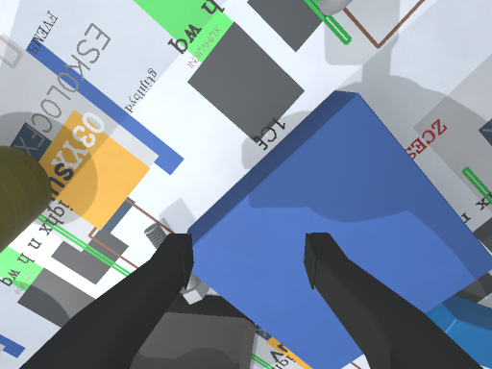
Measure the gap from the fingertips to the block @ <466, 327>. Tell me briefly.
Around 0.193 meters, I'd say.
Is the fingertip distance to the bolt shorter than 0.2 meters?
Yep
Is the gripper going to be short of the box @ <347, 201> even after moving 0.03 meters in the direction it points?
Yep
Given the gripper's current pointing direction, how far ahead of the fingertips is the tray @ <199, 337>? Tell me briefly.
Close to 0.091 meters.
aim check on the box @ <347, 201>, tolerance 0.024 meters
Nope
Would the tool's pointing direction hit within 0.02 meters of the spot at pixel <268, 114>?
Nope
